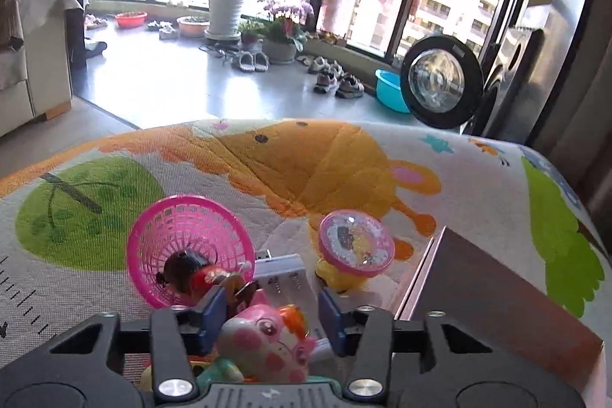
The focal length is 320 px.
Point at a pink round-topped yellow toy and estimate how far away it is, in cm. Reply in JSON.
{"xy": [355, 247], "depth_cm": 21.0}
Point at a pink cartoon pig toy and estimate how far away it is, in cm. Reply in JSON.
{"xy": [270, 346], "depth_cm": 11.6}
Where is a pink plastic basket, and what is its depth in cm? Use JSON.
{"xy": [189, 244], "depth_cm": 19.9}
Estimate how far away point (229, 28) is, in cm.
228.4
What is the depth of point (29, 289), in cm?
18.2
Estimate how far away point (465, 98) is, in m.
1.26
